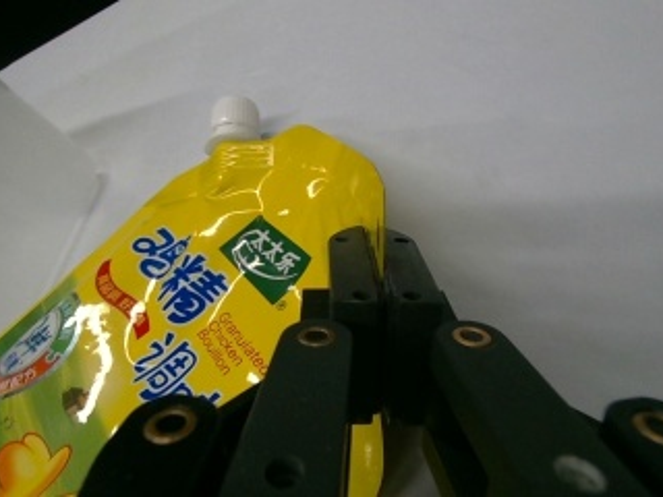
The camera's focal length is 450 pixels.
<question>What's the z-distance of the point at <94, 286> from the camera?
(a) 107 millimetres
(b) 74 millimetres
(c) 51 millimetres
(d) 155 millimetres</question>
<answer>(d) 155 millimetres</answer>
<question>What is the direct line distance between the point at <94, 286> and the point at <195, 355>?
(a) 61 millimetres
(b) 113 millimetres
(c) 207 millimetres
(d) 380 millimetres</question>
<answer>(a) 61 millimetres</answer>
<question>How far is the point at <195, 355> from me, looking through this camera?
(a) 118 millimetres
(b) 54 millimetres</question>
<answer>(a) 118 millimetres</answer>
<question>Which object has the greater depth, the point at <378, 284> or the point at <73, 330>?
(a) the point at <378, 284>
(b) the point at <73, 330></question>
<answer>(b) the point at <73, 330></answer>
